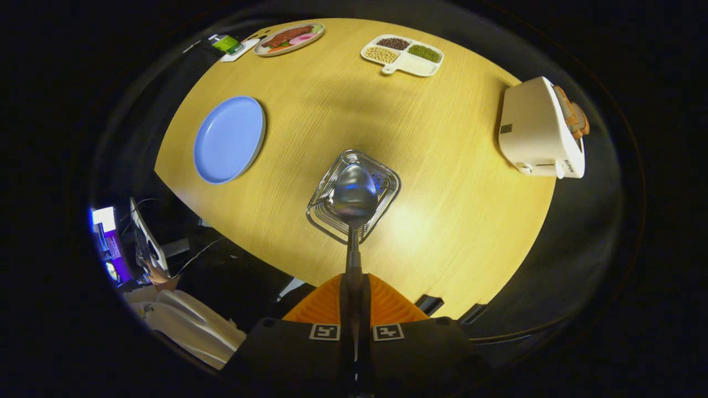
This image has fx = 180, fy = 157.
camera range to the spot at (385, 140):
10.6 inches
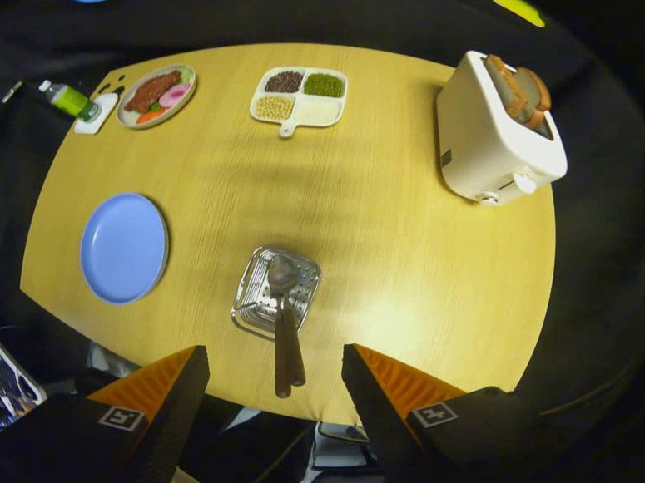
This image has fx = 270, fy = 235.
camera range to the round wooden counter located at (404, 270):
13.9 inches
